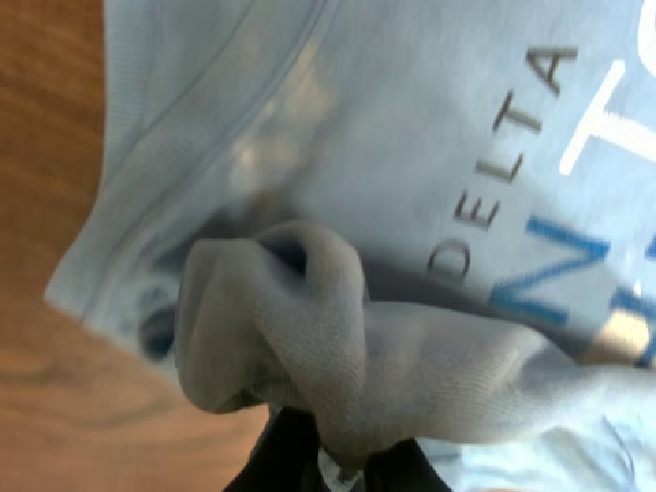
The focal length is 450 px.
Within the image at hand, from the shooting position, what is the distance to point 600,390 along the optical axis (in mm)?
154

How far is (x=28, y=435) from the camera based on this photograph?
168mm

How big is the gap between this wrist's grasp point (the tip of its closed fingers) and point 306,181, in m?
0.066

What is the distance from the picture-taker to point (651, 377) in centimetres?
16.0

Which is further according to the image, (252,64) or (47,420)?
(47,420)

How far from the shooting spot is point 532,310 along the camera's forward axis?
5.96 inches

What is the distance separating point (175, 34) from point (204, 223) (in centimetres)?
5.2

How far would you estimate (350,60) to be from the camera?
0.400 feet

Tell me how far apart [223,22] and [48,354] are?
12.4cm

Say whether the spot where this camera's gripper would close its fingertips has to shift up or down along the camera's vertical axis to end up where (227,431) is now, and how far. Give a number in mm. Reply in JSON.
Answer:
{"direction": "down", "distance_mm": 36}

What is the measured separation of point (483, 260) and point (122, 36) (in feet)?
0.409

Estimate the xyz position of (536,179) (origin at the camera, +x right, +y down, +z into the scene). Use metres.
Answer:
(0.065, -0.021, 0.135)

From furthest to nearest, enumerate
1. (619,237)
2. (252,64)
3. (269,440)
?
(619,237) → (252,64) → (269,440)

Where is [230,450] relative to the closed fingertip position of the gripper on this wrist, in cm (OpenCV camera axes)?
(-4.0, 4.5, 7.7)

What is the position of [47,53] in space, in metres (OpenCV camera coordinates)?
(-0.075, -0.051, 0.121)

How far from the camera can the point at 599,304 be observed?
151mm

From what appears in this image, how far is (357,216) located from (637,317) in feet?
0.354

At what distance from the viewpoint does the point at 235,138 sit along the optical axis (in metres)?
0.128

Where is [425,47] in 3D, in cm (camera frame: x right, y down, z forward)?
(2.7, -5.5, 12.1)

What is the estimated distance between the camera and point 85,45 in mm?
120

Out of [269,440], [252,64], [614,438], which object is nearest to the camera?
[269,440]

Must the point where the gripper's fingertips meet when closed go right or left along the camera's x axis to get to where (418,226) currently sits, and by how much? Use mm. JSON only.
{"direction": "right", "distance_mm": 26}

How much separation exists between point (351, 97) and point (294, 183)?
3.0cm

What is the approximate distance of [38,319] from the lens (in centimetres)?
15.0

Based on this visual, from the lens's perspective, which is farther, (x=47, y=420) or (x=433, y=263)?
(x=47, y=420)
